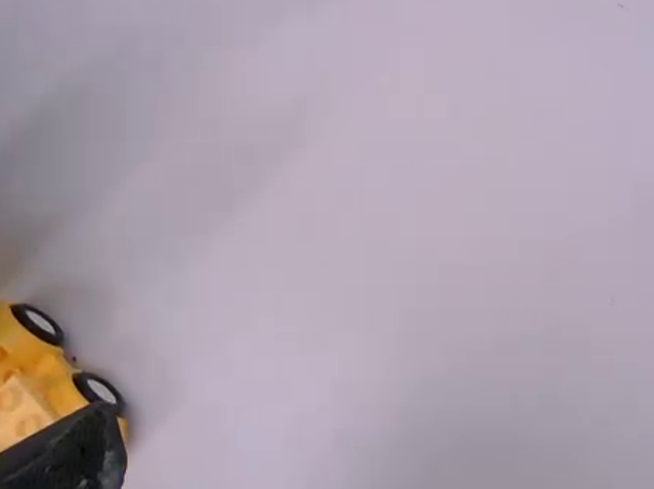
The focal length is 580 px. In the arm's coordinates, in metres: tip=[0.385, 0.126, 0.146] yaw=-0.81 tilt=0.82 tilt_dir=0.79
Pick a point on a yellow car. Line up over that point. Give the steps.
Yellow car: at (3, 380)
Going straight down, the gripper lands at: (419, 438)
Error right in the image ≈ -0.187 m
Error up in the image ≈ 0.024 m
Image right, in the arm's axes = (cos(yaw), sin(yaw)) = (cos(-0.81), sin(-0.81)) = (0.689, -0.724)
Image up, in the arm's axes = (-sin(yaw), cos(yaw)) = (0.724, 0.689)
Move = error right × image right + error up × image up = -0.187 × (0.689, -0.724) + 0.024 × (0.724, 0.689) = (-0.111, 0.152) m
Target = tip + move = (0.385, 0.126) + (-0.111, 0.152) = (0.274, 0.278) m
Length of the move = √((-0.111)² + 0.152²) = 0.188 m
Lined up already (within 0.02 m)? 0.188 ≥ 0.02, so no
